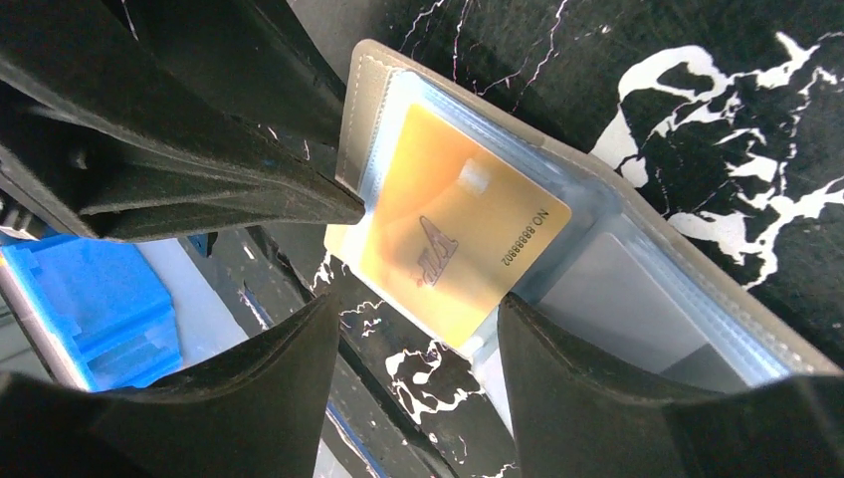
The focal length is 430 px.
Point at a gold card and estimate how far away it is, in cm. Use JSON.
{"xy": [467, 221], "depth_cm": 13.5}
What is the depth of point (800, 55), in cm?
8.3
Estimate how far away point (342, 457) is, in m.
0.347
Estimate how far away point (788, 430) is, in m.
0.035
